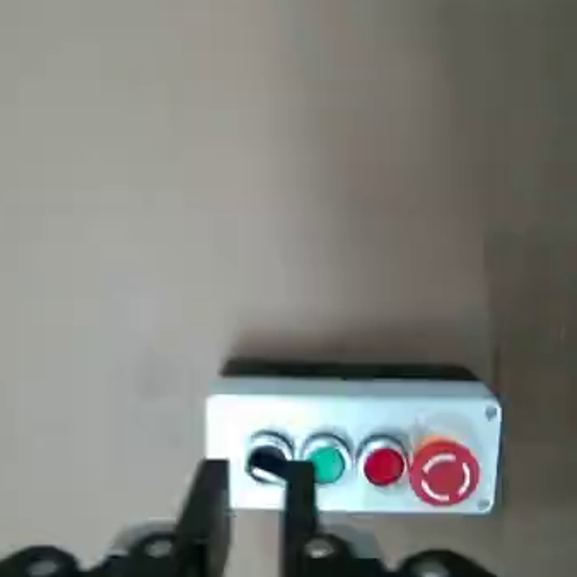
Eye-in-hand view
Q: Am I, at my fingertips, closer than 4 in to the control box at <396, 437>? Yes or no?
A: No.
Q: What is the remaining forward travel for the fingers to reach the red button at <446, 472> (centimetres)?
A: I'd say 20.5 cm.
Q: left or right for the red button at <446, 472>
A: For the red button at <446, 472>, it's right.
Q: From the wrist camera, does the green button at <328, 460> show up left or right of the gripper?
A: Should be right.
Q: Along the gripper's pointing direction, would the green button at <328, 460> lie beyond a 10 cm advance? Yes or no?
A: Yes.
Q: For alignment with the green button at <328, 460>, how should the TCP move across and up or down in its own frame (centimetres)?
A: You'd move 2.4 cm right and 7.9 cm down.
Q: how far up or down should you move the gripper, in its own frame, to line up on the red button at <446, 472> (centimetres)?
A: Move the gripper 8.2 cm down.
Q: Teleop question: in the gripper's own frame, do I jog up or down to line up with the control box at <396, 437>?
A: It's down in the gripper's frame.
